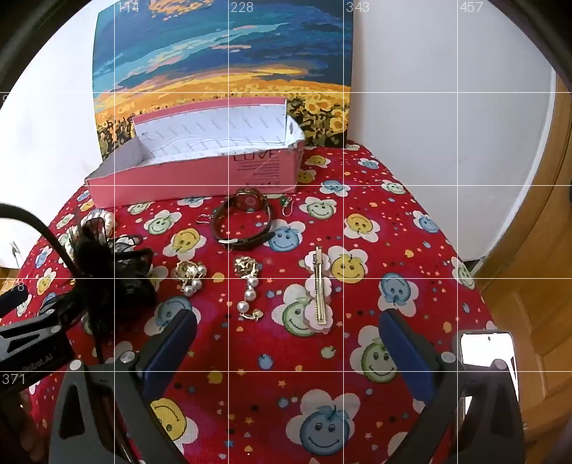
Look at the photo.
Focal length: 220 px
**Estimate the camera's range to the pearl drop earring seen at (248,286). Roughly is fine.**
0.14 metres.

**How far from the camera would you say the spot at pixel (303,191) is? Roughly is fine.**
0.24 metres.

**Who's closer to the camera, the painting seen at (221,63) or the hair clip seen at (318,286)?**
The hair clip.

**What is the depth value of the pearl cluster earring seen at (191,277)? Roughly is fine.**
0.15 metres.

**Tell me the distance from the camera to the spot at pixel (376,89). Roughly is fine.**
0.34 metres.

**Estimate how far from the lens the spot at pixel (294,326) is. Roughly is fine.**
0.13 metres.

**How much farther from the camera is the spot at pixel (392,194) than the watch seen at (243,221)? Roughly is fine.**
0.05 metres.

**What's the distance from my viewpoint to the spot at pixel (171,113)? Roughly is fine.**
0.29 metres.

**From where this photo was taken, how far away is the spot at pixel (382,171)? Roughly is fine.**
0.30 metres.

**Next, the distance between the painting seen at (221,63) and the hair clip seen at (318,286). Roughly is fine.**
0.36 metres.

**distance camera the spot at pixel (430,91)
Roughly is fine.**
0.33 metres.

